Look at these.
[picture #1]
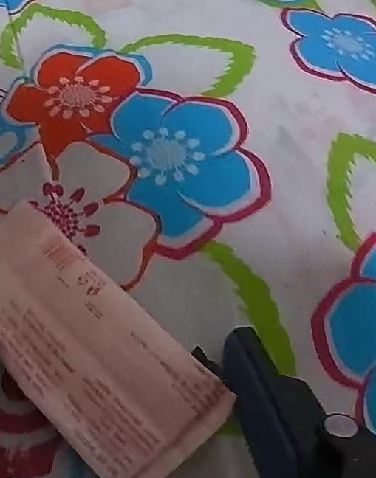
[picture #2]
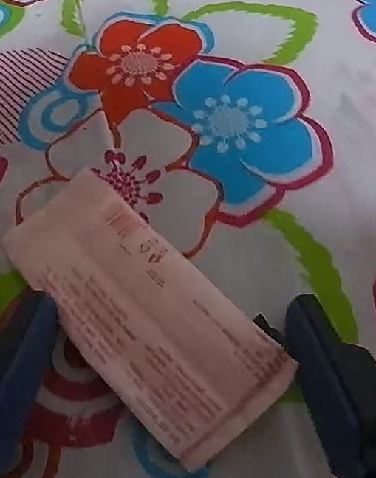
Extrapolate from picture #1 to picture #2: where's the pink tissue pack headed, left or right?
Right
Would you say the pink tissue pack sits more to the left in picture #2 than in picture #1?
No
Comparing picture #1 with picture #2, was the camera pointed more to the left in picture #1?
No
